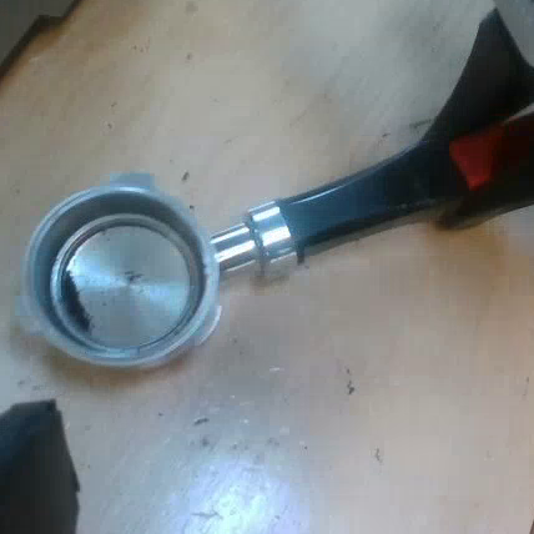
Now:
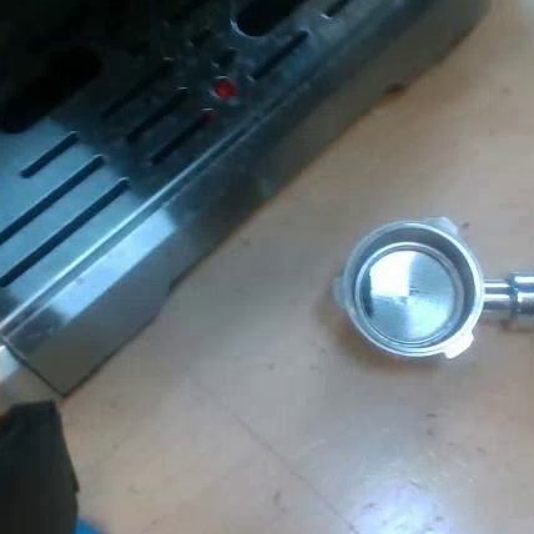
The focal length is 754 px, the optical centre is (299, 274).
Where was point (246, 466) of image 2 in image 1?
out of view
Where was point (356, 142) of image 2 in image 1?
[16, 104]
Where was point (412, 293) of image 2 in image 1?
[133, 280]
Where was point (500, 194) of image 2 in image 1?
[216, 128]
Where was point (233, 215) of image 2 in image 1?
out of view
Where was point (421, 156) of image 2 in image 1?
[106, 104]
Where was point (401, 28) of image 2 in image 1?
out of view
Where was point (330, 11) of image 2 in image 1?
out of view
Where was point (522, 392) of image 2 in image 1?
[301, 356]
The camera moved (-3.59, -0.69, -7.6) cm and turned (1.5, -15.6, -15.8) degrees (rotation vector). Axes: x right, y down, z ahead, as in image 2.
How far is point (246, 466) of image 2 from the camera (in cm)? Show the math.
Match in image 1: out of view, so can't triangulate
Estimated depth ≈ 33.1 cm
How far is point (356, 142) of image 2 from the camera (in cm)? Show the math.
Match in image 1: (16, 104)
Lens distortion: small
With the camera's turn undone = (16, 104) rotated by (-1.5, 15.6, 15.8) degrees = (282, 94)
Shift in x = 282 − 356 = -74 px
Pixels from centre = 282 − 299 = -17 px
Depth = (focal length × move right − pixels from centre × move ahead) / shift = (754 × (-3.59) − (-17) × (-7.6)) / (-74) = (-2706.86 − 129.2) / (-74) = -2836.06 / (-74) = 38.3 cm
